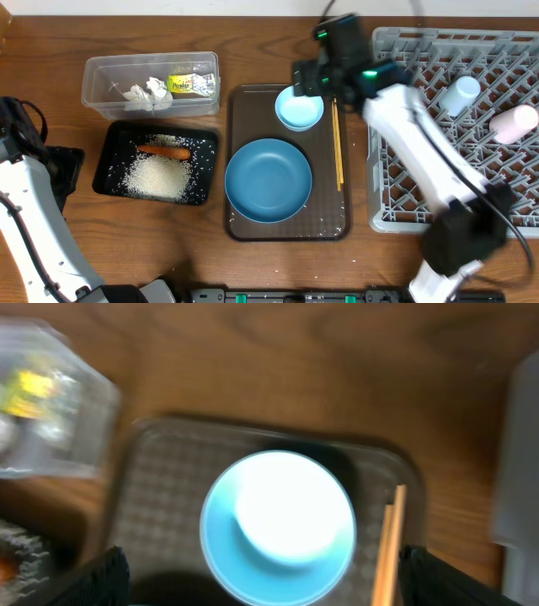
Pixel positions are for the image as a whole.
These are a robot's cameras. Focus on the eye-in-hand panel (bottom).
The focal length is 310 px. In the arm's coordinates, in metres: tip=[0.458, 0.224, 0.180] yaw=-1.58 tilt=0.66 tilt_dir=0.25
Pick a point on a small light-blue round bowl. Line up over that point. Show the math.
Small light-blue round bowl: pixel (278, 530)
Where the gripper would land: (297, 543)
Offset right in the image ≈ -0.017 m
Offset up in the image ≈ 0.012 m
Image right, in the arm's axes = (cos(yaw), sin(yaw)) = (cos(-1.58), sin(-1.58)) = (-0.009, -1.000)
Image up, in the arm's axes = (-sin(yaw), cos(yaw)) = (1.000, -0.009)
Move = offset right × image right + offset up × image up = -0.017 × (-0.009, -1.000) + 0.012 × (1.000, -0.009) = (0.012, 0.017) m
New position = tip + move = (0.458, 0.224) + (0.012, 0.017) = (0.470, 0.241) m
Distance to move = √(0.012² + 0.017²) = 0.021 m
Lined up before the move (within 0.02 m)? 0.021 ≥ 0.02, so no
